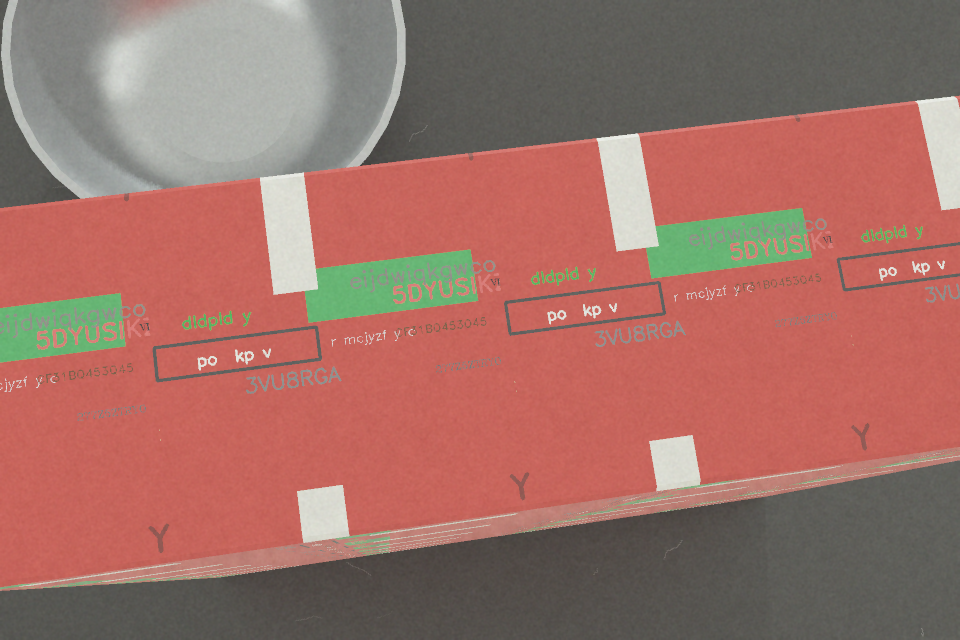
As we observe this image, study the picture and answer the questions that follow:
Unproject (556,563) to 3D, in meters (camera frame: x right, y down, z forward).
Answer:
(0.028, 0.090, 0.461)

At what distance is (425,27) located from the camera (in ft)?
1.634

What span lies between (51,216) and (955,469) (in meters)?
0.388

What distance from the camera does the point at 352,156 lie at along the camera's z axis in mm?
450

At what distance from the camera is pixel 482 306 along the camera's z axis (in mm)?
190

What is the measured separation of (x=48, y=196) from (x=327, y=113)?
0.110m

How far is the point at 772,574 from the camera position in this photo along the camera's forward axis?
18.34 inches

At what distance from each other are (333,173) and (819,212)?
0.076 m

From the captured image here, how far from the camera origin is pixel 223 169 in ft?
1.562

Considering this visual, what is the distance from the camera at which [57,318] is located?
7.28 inches

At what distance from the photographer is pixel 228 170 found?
47.6 centimetres

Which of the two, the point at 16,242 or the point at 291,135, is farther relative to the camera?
the point at 291,135

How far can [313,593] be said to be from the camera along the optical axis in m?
0.452

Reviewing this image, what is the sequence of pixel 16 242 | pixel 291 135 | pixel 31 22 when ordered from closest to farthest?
pixel 16 242
pixel 31 22
pixel 291 135

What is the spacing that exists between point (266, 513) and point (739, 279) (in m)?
0.080

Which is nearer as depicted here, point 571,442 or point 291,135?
point 571,442

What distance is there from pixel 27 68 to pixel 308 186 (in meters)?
0.290

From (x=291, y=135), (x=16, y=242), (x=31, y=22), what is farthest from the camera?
(x=291, y=135)

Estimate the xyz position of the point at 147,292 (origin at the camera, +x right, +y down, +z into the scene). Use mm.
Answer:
(-50, -4, 187)

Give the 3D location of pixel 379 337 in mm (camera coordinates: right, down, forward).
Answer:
(-15, 3, 188)

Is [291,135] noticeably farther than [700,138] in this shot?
Yes

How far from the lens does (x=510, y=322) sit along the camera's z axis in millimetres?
190
